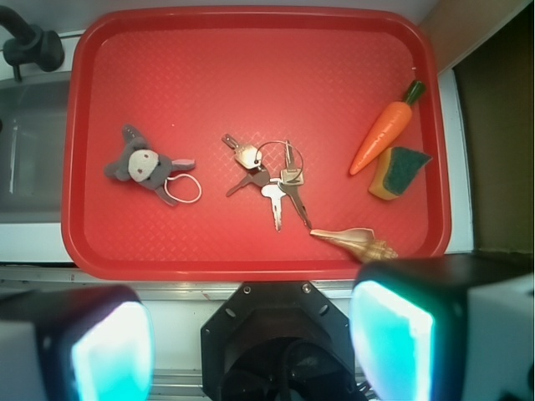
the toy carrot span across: 28 millimetres
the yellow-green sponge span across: 42 millimetres
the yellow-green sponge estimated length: 61 millimetres
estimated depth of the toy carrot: 285 millimetres
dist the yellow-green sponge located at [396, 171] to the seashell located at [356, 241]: 84 millimetres
